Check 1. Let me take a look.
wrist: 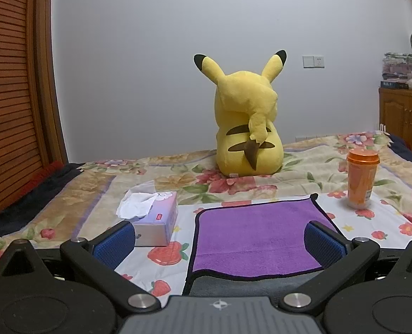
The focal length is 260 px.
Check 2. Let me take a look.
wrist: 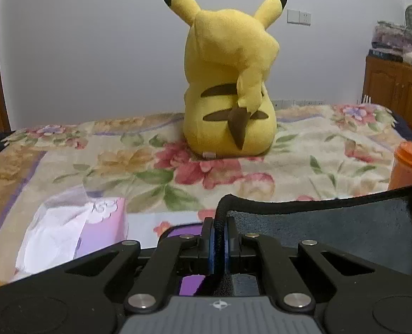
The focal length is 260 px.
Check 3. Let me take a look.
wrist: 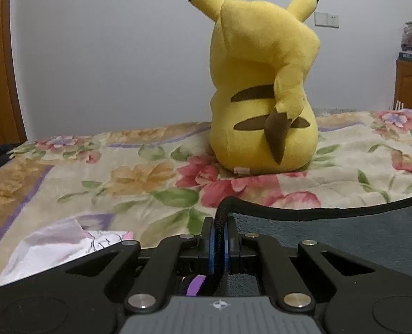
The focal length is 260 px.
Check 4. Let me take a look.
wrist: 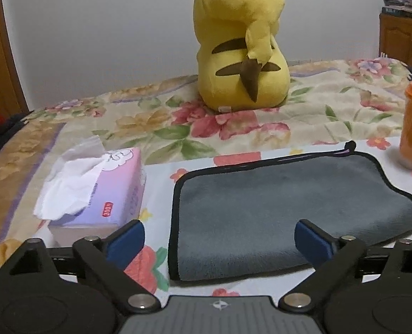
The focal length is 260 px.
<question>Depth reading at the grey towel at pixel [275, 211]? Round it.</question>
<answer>Roughly 12 inches.</answer>
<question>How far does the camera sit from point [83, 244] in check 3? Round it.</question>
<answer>9 inches from the camera.</answer>
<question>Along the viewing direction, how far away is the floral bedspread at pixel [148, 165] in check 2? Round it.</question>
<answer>Roughly 24 inches.</answer>
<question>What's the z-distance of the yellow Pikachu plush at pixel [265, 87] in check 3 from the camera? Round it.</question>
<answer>Around 19 inches.</answer>
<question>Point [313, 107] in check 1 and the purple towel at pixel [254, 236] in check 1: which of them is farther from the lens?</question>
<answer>That would be point [313, 107] in check 1.</answer>
